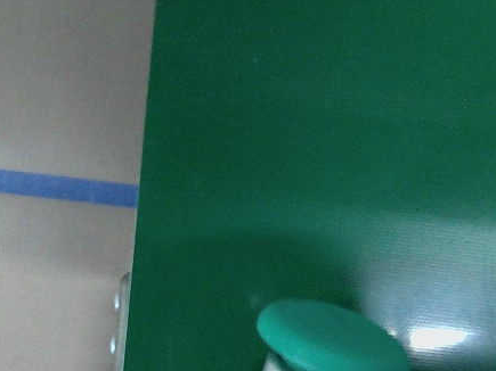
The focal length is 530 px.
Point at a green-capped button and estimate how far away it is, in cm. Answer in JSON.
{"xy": [326, 343], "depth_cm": 14.2}
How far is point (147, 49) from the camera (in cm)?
22.3
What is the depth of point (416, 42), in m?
0.154
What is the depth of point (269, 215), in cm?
16.0
